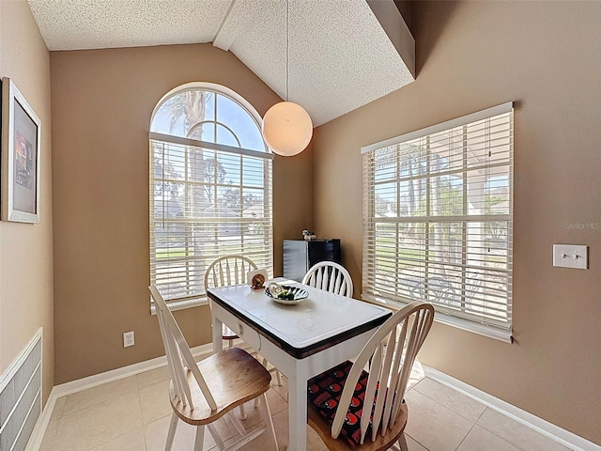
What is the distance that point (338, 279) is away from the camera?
2170 millimetres

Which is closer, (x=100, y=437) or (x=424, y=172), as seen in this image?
(x=100, y=437)

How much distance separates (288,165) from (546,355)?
2619mm

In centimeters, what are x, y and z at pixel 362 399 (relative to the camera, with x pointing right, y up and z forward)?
(28, -77, 123)

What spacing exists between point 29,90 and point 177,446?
2143 millimetres

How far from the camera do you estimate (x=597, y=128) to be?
4.72 ft

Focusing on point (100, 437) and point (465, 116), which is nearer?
point (100, 437)

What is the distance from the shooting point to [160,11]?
1.95 metres

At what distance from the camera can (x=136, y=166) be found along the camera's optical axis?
2262mm

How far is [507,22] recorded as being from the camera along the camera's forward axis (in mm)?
1759

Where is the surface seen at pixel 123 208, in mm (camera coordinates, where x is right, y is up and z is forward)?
(-1412, 139, 2211)

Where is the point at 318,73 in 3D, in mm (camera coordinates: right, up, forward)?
(168, 1394, 2547)

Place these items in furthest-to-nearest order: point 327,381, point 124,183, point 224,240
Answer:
point 224,240, point 124,183, point 327,381

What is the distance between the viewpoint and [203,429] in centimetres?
125

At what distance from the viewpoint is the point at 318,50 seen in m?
2.31

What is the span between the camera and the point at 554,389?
1.60m

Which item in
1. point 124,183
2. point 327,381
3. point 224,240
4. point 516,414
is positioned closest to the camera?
point 327,381

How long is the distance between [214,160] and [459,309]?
96.6 inches

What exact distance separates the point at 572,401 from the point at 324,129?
2.91m

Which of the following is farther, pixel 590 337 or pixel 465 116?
pixel 465 116

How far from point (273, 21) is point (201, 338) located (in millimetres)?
2837

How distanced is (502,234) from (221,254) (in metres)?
2.32

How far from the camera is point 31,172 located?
1539mm
